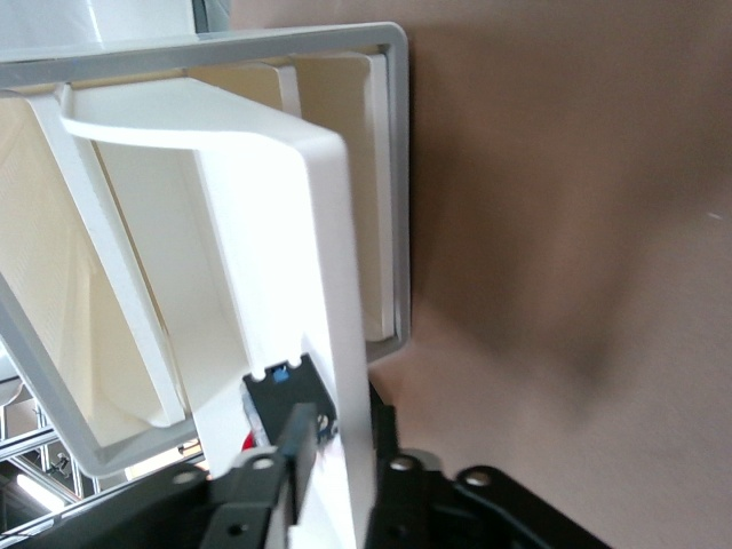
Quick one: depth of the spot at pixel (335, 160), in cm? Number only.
13.1

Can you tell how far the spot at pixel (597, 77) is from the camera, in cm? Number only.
20.0

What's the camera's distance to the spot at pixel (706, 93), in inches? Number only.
6.5

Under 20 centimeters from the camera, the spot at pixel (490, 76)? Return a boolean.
False

